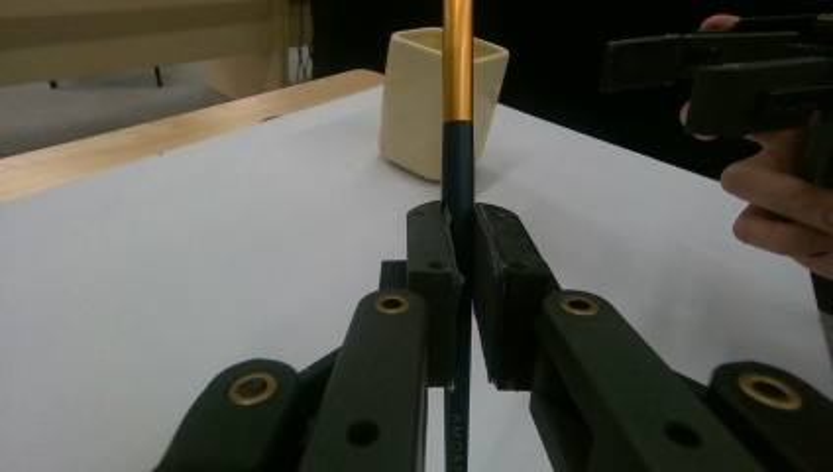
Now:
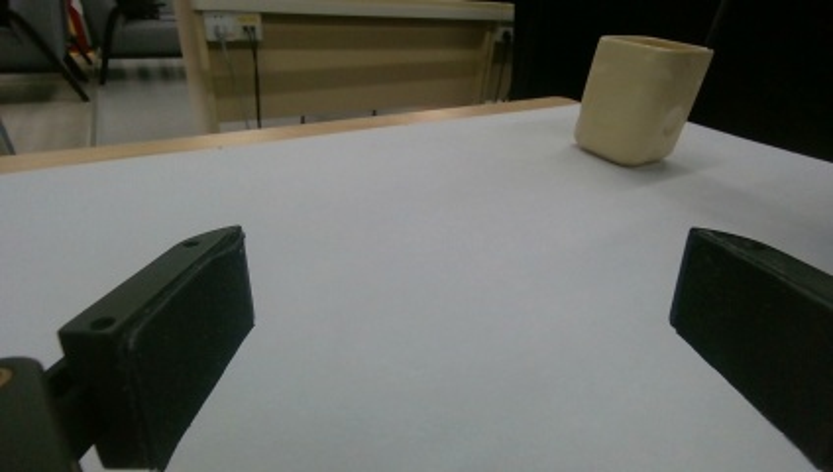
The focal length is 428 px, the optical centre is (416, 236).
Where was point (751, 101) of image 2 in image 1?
[540, 62]
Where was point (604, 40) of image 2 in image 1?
[394, 38]
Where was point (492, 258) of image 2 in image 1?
hidden
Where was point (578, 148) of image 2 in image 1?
[385, 161]
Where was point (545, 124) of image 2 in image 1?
[345, 126]
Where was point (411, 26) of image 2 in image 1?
out of view
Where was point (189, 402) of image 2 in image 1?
on the gripper
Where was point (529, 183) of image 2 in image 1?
[330, 237]
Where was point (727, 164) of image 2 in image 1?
[530, 158]
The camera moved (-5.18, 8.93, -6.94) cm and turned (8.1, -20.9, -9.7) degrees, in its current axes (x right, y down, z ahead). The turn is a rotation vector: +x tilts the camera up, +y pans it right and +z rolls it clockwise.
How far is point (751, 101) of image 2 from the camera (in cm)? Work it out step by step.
Match in image 1: (540, 62)
Lens distortion: small
With the camera's turn undone = (540, 62) rotated by (-8.1, 20.9, 9.7) degrees = (756, 142)
Disparity in y = 142 - 101 = 41 px
Pixels from centre = 142 - 236 = -94 px
Depth = (focal length * move down - pixels from centre * move ahead) / disparity = (428 * 8.93 - (-94) * (-6.94)) / 41 = (3822.04 - 652.36) / 41 = 3169.68 / 41 = 77.3 cm
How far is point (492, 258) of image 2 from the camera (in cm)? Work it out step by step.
Match in image 1: hidden, so can't triangulate
Estimated depth: about 27.2 cm
